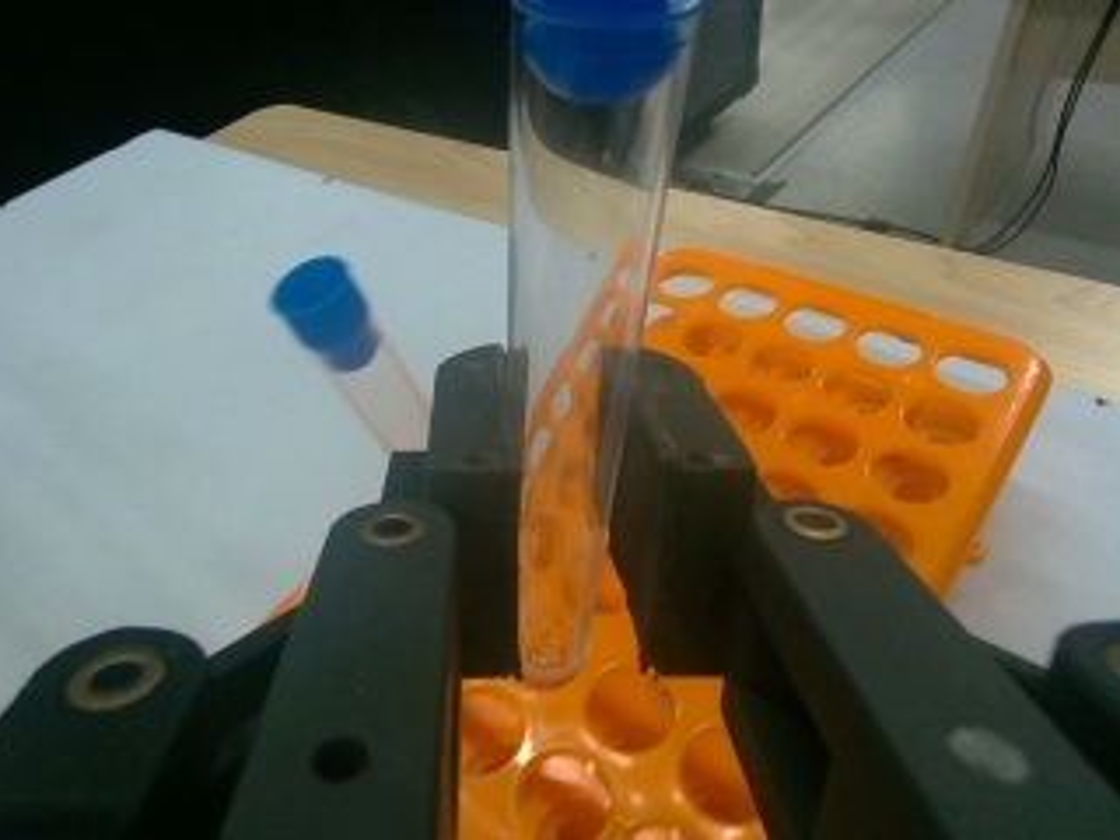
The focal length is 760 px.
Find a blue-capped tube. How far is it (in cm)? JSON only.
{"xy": [320, 306], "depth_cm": 14.1}
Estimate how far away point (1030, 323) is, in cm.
31.6
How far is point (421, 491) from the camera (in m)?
0.088
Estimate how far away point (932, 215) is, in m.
1.483
